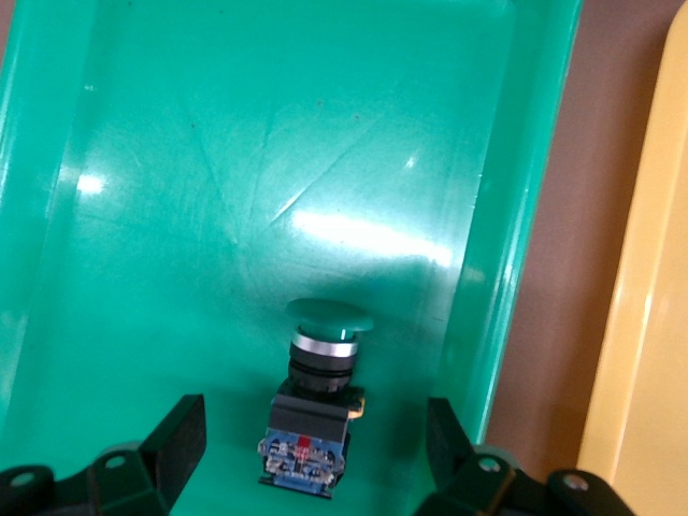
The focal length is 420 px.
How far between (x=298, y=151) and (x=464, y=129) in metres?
0.081

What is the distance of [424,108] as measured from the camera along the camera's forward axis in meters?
0.199

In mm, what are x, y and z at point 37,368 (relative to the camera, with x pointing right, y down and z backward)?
(-162, 57, -216)

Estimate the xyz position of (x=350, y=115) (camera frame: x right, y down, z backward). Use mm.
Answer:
(2, -70, -202)

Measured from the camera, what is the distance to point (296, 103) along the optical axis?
204 mm

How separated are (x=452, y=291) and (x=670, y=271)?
97 mm

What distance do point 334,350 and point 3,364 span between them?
17.6cm

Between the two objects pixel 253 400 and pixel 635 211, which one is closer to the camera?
pixel 635 211

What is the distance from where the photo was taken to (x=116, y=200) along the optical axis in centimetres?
21.2

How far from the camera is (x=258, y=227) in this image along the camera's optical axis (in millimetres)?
205

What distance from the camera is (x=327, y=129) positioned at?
203 mm

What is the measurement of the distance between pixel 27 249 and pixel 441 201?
20.9 centimetres

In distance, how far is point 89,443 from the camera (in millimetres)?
212

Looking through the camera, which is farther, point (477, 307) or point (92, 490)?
point (477, 307)

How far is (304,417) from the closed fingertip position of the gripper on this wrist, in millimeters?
12

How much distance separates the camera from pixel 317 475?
0.571ft

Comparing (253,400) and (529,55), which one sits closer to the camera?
(529,55)

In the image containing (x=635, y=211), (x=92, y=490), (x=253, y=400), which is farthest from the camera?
(x=253, y=400)

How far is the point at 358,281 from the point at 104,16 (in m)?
0.190

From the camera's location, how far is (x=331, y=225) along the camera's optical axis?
0.202 m

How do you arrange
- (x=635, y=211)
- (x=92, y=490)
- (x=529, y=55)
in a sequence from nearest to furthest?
(x=92, y=490), (x=635, y=211), (x=529, y=55)

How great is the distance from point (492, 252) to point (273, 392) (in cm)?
12.3

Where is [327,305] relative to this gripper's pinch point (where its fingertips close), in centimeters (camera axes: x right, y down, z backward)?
(0.1, -3.8, -3.7)

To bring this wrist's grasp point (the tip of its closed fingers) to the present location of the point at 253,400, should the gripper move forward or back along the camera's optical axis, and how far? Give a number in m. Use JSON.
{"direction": "forward", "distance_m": 0.041}

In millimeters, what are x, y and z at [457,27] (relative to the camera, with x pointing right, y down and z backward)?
(53, -112, -198)

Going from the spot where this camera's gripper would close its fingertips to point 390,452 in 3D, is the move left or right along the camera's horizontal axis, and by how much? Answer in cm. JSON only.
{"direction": "right", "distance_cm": 3.2}

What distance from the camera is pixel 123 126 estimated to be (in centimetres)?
21.2
